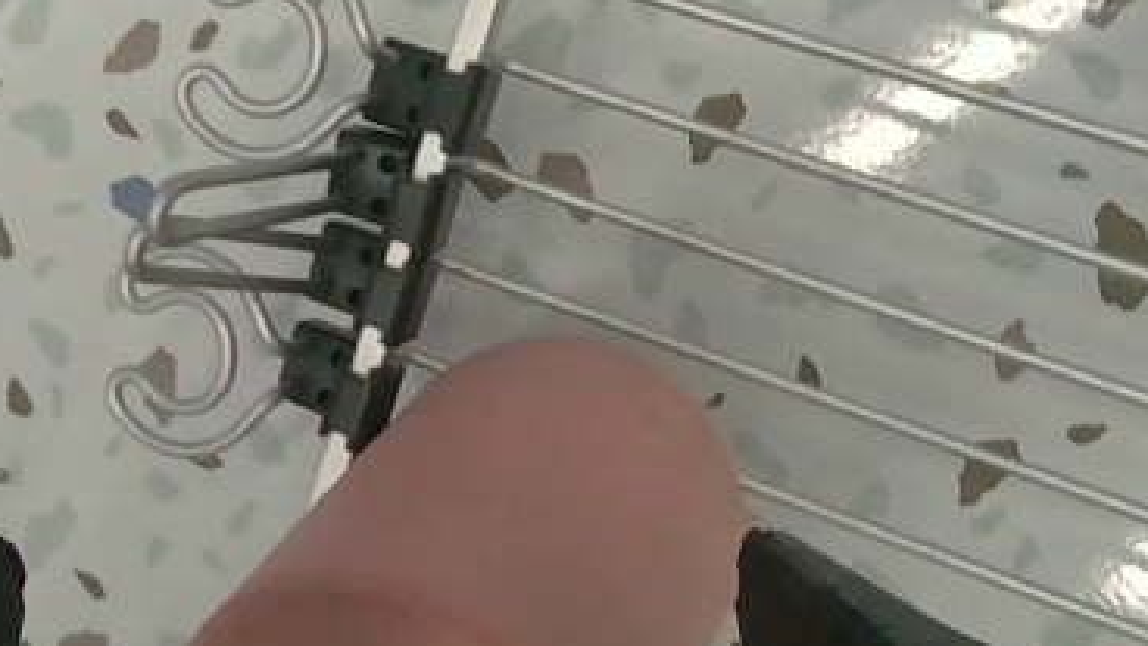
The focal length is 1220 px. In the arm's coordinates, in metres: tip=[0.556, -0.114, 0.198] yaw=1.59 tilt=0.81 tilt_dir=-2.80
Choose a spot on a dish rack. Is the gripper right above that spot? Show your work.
Dish rack: pixel (1068, 413)
Going straight down, the gripper lands at: (452, 505)
Offset right in the picture ≈ 0.108 m
Offset up in the picture ≈ -0.001 m
Picture right, in the arm's axes = (cos(yaw), sin(yaw)) = (cos(1.59), sin(1.59)) = (-0.019, 1.000)
Picture up, in the arm's axes = (-sin(yaw), cos(yaw)) = (-1.000, -0.019)
Move = offset right × picture right + offset up × picture up = 0.108 × (-0.019, 1.000) + (-0.001) × (-1.000, -0.019) = (-0.001, 0.108) m
Target = tip + move = (0.556, -0.114) + (-0.001, 0.108) = (0.555, -0.006) m
Distance to move = √((-0.001)² + 0.108²) = 0.108 m
Lined up (within 0.02 m)? 0.108 ≥ 0.02, so no
